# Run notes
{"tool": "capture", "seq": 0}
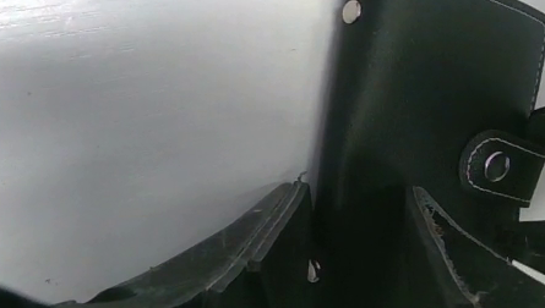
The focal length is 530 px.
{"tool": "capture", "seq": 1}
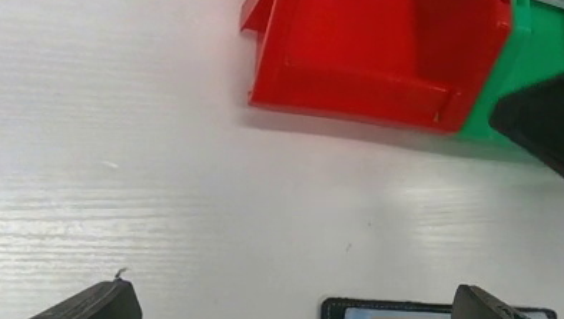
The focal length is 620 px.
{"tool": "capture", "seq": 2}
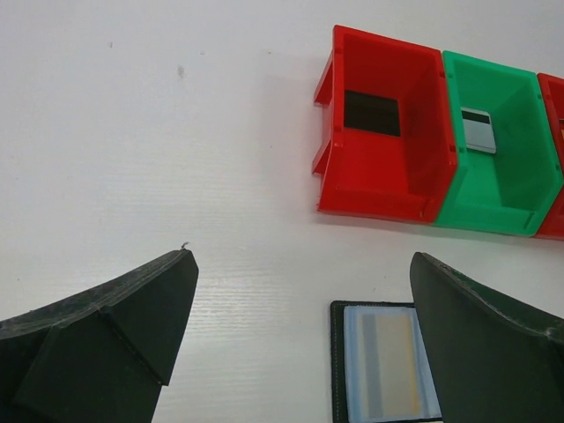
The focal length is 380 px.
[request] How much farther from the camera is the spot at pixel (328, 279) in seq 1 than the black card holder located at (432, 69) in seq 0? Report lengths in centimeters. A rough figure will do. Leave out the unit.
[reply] 18
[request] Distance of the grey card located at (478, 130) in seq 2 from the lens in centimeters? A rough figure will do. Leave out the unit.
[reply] 45
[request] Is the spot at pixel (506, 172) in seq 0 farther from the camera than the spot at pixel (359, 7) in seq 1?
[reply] no
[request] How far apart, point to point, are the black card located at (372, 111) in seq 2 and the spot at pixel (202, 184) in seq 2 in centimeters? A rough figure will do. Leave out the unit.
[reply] 21
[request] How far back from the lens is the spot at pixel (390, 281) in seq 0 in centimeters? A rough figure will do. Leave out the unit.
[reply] 16
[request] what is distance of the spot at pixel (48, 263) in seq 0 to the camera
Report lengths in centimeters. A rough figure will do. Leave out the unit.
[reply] 13
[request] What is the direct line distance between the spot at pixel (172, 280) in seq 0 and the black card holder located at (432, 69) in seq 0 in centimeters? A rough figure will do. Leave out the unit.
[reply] 10
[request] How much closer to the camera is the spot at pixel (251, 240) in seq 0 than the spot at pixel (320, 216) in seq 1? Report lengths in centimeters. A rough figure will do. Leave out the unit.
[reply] 24
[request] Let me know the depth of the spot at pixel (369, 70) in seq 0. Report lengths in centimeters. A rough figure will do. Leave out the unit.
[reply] 15
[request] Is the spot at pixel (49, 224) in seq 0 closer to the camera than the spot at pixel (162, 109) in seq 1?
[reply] yes
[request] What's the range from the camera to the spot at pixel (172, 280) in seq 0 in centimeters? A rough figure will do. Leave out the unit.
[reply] 8
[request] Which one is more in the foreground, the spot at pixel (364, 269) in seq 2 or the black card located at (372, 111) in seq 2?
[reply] spot at pixel (364, 269) in seq 2
